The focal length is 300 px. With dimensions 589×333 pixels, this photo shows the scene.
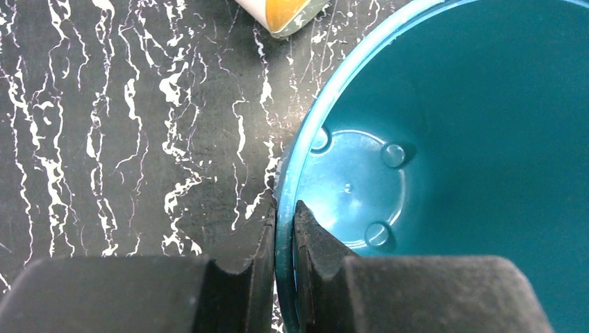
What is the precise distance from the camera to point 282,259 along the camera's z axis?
0.12m

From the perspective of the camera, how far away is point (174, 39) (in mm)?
391

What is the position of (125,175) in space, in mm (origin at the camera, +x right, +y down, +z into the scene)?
(-216, 8, 394)

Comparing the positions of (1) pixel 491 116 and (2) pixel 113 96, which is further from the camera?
(2) pixel 113 96

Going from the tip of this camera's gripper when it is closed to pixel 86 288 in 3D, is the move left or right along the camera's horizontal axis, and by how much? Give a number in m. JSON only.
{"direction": "left", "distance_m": 0.019}

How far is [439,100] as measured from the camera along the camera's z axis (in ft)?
0.73

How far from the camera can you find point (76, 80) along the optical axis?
38.6cm

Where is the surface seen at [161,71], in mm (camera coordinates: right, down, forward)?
(-167, -129, 392)

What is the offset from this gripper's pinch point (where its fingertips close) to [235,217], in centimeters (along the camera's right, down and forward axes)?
(-6.9, 4.7, 25.5)

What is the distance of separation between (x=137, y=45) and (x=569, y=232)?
0.48m

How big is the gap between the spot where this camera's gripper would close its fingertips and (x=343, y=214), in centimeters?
12.6

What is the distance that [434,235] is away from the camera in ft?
0.82

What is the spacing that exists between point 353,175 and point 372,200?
2.8cm

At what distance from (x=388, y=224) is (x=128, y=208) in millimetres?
329

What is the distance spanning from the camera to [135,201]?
0.40 metres

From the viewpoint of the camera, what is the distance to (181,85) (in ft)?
1.29

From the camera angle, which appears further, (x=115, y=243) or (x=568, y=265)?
(x=115, y=243)

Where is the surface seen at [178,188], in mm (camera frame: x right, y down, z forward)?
(-148, 25, 399)

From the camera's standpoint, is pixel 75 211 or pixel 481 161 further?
pixel 75 211

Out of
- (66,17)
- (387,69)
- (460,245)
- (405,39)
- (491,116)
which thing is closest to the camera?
(405,39)

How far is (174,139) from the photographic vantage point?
1.300 feet

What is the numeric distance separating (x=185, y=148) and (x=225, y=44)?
14.8 centimetres

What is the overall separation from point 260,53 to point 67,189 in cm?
31.2

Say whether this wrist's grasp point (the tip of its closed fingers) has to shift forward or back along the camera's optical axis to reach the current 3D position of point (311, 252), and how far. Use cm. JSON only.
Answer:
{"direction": "back", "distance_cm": 6.8}

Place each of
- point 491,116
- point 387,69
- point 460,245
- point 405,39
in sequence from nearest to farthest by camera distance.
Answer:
point 405,39 → point 387,69 → point 491,116 → point 460,245

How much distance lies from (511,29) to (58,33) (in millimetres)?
484

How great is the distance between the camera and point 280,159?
40.4 cm
